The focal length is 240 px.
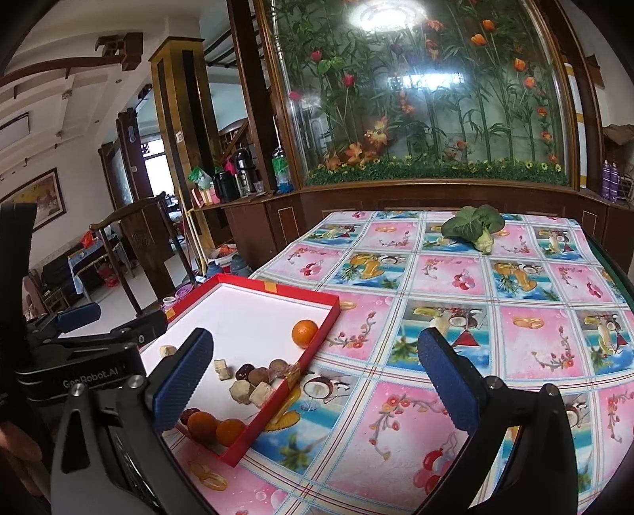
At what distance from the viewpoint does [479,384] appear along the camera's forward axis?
61 mm

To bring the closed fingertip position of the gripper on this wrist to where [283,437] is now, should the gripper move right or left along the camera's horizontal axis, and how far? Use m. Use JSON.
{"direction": "left", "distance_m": 0.031}

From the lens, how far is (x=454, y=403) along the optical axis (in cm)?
6.7

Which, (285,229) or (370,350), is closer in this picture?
(370,350)

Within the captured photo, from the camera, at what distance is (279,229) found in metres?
1.644

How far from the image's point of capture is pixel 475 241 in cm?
41.3

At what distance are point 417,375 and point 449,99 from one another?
138.1 centimetres

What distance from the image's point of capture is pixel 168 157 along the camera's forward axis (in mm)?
1906

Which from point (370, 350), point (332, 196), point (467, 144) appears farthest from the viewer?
point (332, 196)

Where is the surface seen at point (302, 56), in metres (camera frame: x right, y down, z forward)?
(-0.073, -1.314, 1.153)

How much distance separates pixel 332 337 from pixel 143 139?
18.967ft

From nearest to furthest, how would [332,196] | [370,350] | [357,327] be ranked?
[370,350] < [357,327] < [332,196]

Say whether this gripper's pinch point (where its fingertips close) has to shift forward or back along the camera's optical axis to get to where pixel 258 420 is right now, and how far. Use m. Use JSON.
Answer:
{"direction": "forward", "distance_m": 0.060}

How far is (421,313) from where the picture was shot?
310mm

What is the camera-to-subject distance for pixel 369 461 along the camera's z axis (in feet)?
0.500

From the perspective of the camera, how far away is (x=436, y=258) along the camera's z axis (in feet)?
1.415

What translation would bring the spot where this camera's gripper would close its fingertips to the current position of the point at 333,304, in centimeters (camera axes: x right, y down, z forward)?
(2.5, 2.1, 19.3)

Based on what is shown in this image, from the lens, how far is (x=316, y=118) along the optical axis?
1.349 m

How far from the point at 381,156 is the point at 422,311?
1213 millimetres

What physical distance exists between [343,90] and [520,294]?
139.6cm

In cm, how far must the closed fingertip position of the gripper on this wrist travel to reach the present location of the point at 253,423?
13.6

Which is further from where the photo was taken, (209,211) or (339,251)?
(209,211)

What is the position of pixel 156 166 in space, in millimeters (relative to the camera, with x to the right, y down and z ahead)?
(-3333, -1997, 4094)

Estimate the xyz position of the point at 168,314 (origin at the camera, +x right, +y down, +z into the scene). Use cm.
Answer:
(-25.0, 9.1, 35.7)

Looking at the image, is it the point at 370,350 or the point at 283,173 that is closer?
the point at 370,350

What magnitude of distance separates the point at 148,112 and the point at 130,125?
0.989 meters

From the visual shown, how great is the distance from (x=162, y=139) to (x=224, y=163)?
0.775 metres
